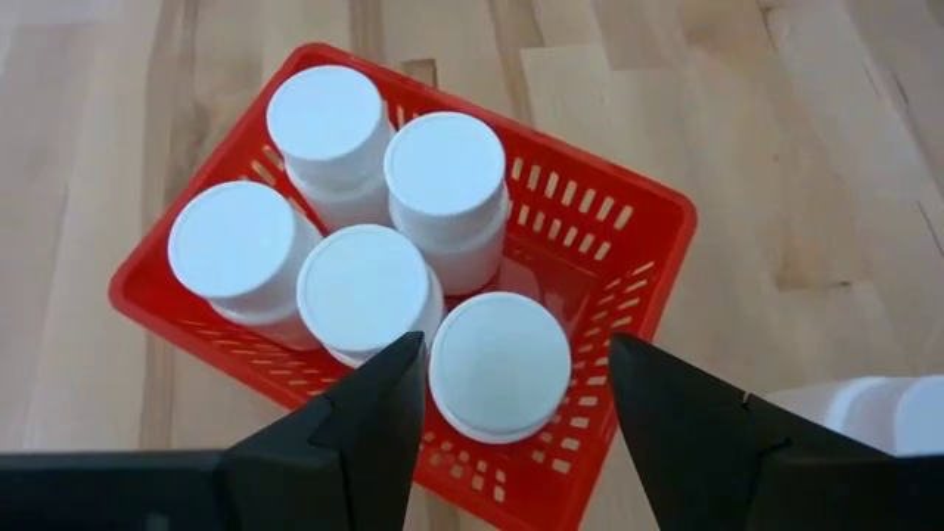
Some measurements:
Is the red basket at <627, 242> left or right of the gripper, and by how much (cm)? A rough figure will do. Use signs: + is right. +4
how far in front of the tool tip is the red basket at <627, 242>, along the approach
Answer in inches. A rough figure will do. 3
